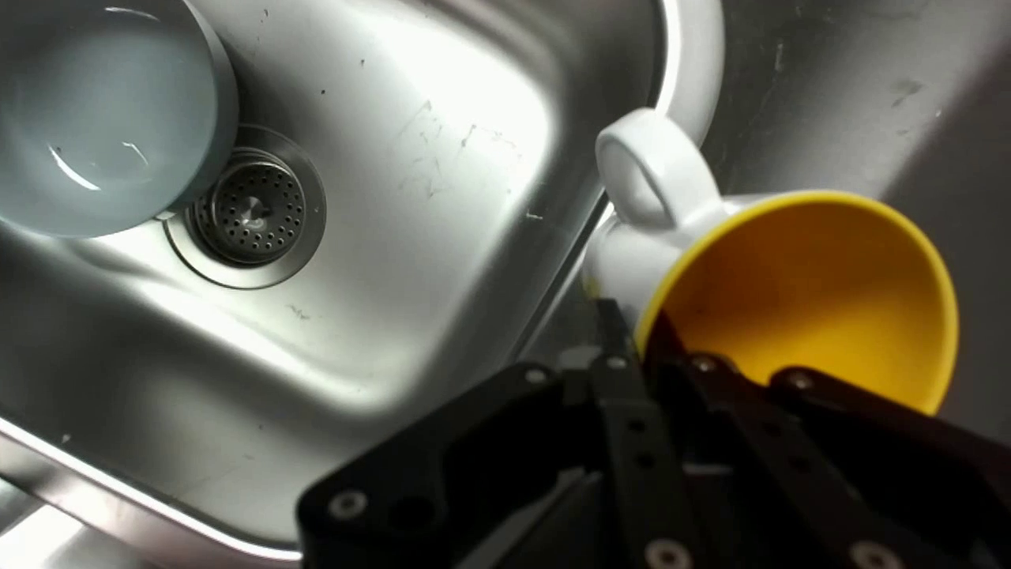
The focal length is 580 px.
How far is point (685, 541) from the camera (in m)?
0.07
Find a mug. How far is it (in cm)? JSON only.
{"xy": [791, 277], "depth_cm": 18.2}
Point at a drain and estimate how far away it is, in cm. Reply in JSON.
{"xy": [247, 234], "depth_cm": 42.7}
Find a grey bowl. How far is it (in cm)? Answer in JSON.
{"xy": [117, 80], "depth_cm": 40.6}
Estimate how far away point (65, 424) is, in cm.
30.7
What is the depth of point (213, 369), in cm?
41.9
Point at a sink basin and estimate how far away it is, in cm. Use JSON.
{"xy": [198, 388], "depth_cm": 39.7}
